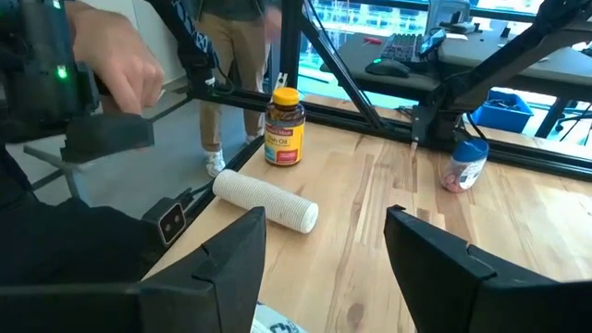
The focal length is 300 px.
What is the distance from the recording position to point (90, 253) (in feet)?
1.30

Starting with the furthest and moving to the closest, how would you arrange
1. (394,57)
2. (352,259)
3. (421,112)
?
1. (394,57)
2. (421,112)
3. (352,259)

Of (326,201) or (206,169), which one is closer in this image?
(326,201)

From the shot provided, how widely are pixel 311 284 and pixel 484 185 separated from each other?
0.41 metres

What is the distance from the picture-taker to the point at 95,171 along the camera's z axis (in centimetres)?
182.4

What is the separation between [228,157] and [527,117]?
2.57 metres

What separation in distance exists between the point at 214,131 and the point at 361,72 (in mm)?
1113

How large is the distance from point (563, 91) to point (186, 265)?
1.02 metres

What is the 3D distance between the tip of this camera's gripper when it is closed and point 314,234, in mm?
333

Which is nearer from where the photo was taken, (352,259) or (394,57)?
(352,259)

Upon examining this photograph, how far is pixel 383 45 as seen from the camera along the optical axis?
3.806 feet

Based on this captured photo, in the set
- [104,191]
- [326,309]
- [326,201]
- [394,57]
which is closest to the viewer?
[326,309]

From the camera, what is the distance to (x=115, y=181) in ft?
5.79

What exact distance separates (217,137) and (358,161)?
136.6 cm

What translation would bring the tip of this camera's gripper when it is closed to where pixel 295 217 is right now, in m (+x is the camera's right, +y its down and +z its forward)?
(-0.019, 0.051, 0.300)

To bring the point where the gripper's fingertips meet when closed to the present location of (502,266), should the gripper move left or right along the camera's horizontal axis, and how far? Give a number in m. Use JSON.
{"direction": "right", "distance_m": 0.032}

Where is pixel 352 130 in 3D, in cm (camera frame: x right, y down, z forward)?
(12.1, -8.5, 70.5)

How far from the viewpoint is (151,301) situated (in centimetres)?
3.8

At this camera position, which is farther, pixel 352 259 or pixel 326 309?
pixel 352 259

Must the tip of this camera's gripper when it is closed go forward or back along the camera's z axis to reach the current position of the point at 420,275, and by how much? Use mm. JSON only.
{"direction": "back", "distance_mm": 29}

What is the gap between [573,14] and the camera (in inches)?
13.30

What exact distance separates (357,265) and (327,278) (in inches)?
1.85

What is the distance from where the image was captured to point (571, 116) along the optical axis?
2.75m

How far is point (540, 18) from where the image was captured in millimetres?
377

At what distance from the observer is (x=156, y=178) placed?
5.930ft

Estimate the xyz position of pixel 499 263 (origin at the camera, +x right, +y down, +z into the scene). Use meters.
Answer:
(0.043, 0.021, 0.064)

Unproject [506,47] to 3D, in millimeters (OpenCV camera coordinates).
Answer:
(314, -183, 454)
